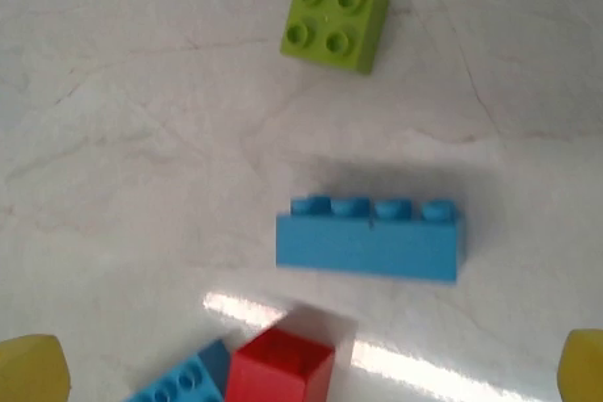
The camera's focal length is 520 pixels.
[request] Which side should the gripper move toward to decrease its distance from the green lego at x=336, y=15?
[reply] Right
[request] From the red lego at x=280, y=372, is the green lego at x=336, y=15 down or up in the frame?
[reply] Up
